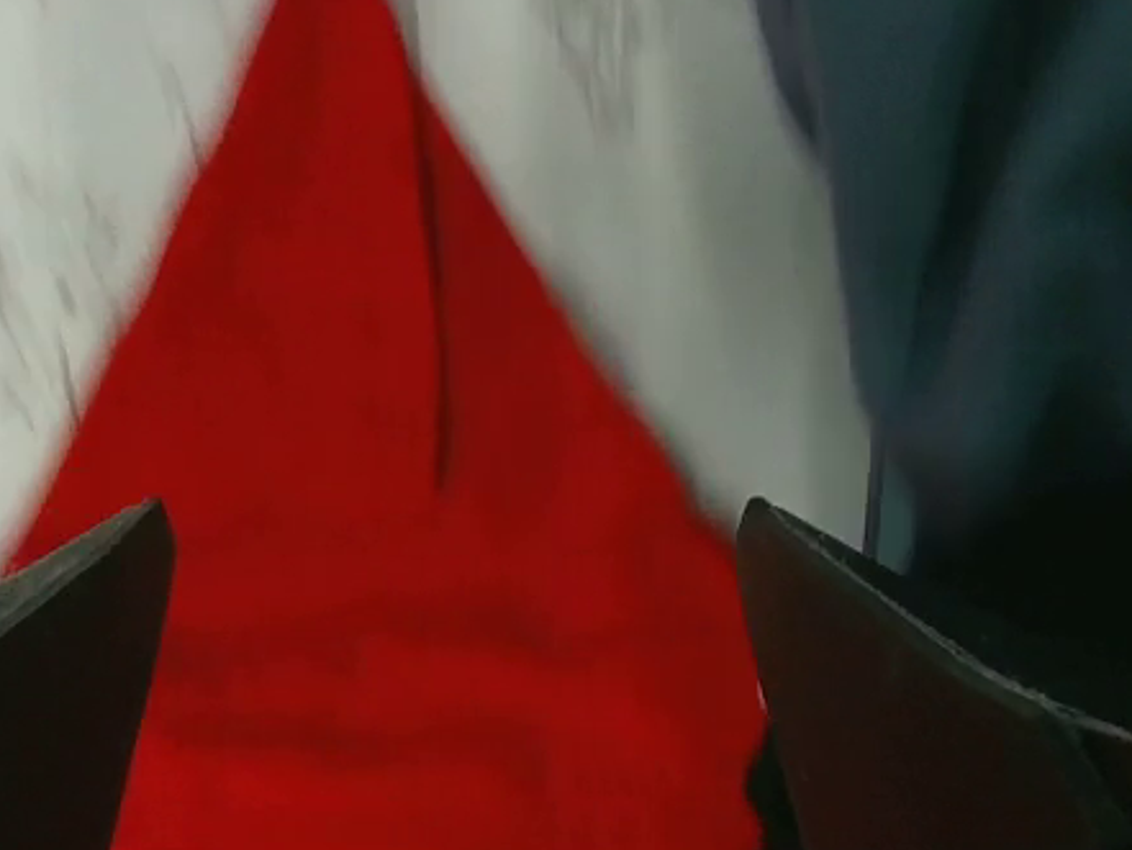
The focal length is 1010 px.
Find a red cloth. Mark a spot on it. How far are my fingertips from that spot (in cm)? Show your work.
Where the fingertips would meet: at (452, 533), depth ~ 14.9 cm
Red cloth: at (450, 738), depth ~ 27.1 cm
Ahead = object depth - fingertip depth = 27.1 - 14.9 = 12.2 cm
Right of the fingertips ~ -0.2 cm
Down from the fingertips ~ 7.3 cm
Total distance = sqrt(ahead**2 + right**2 + down**2) = sqrt(12.2**2 + (-0.2)**2 + 7.3**2) = 14.2 cm
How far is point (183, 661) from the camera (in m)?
0.275
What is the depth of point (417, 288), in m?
0.270
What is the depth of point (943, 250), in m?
0.168
